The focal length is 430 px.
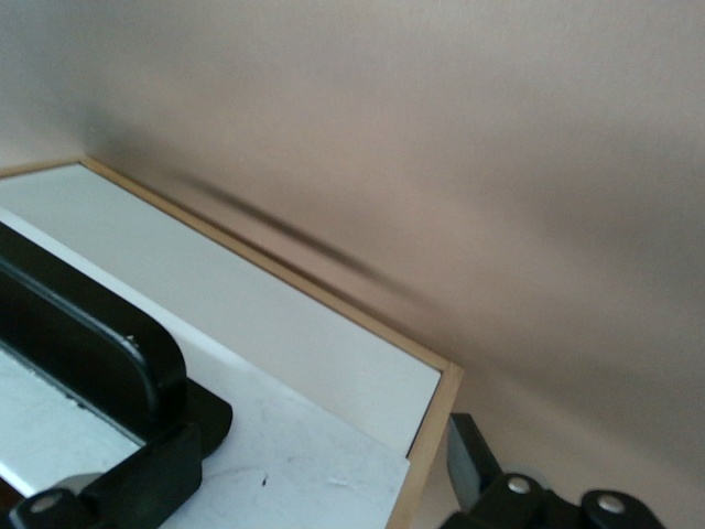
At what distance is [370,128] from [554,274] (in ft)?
0.412

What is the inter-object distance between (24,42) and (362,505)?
394 mm

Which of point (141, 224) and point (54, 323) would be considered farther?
point (141, 224)

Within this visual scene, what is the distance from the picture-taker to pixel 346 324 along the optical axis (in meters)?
0.276

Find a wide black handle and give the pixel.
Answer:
(89, 343)

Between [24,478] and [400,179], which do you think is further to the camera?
[400,179]

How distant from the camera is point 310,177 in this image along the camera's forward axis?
26.3 cm

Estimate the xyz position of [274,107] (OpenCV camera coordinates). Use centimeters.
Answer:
(-4.8, -9.4, 25.2)

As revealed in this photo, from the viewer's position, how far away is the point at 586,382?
0.791ft

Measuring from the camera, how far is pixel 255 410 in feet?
0.569

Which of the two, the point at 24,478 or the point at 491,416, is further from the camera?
the point at 491,416

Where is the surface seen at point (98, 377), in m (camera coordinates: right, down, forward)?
(-0.094, 0.041, 0.154)

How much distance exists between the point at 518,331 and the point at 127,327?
0.202 metres

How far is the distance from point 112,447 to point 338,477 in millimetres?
81

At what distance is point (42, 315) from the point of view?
16.4cm

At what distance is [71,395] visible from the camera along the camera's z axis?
0.505 ft

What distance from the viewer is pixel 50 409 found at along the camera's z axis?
0.151 meters

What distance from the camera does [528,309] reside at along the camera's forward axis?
0.779ft
